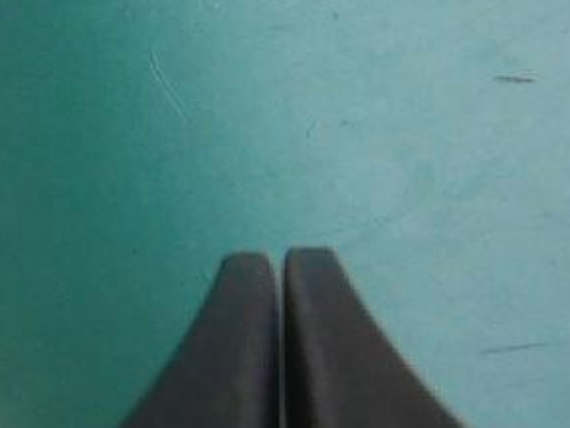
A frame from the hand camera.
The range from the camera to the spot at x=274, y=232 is 23.0 cm.
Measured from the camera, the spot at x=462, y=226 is 23.0 cm away.
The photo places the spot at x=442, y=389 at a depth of 22.2 cm.
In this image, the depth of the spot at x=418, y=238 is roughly 22.9 cm.
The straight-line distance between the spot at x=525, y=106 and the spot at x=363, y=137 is 4.0 cm.
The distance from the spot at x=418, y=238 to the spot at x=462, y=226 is 1.0 cm.
